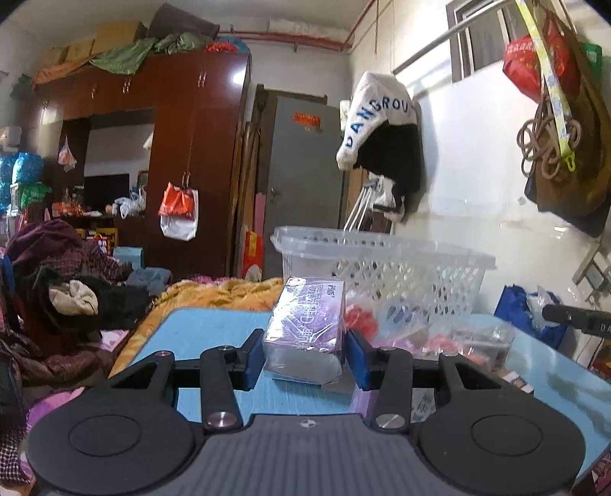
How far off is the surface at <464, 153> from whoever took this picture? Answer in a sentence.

From where the picture was taken, the surface at <464, 153> is about 1.02 m away.

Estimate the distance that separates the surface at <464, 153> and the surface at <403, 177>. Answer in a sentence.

In the real scene, the surface at <464, 153> and the surface at <403, 177> are separated by 0.39 m, point to point.

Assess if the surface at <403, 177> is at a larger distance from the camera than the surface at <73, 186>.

No.

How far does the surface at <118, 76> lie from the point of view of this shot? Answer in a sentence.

The camera depth at the surface at <118, 76> is 1.83 m.

